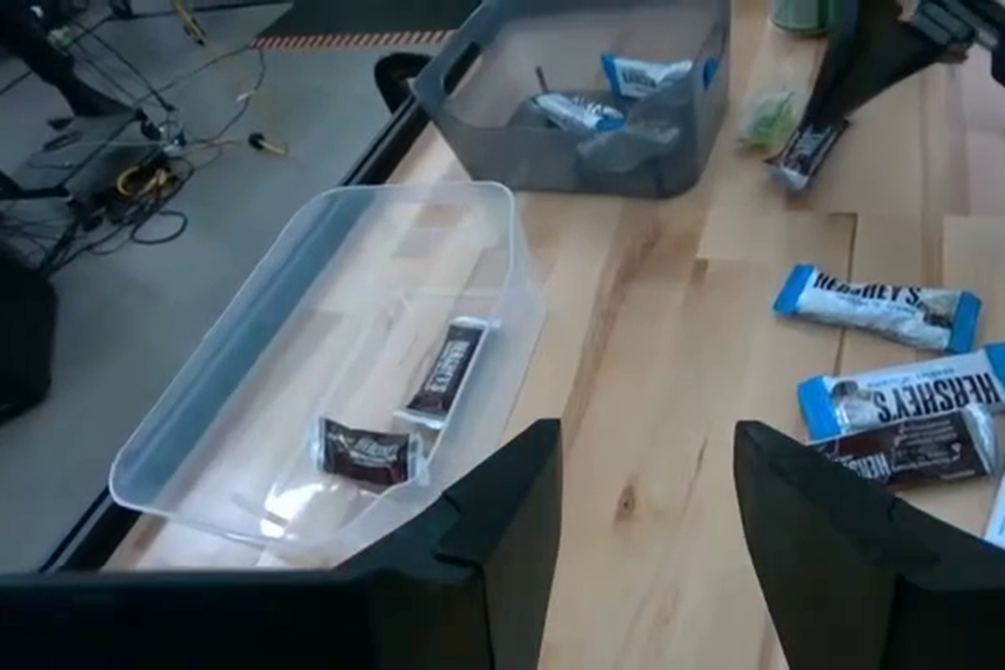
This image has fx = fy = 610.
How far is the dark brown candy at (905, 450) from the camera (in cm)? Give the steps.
Actual size ≈ 2.6 cm
Edges: (899, 423), (914, 485)
Apparent size = √((914 - 899)² + (485 - 423)²) = 64 px
Distance from the camera = focal length · actual size / apparent size = 610 · 2.6 / 64 = 24.8 cm
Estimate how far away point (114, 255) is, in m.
2.198
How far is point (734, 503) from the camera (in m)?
0.265
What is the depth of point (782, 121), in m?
0.403
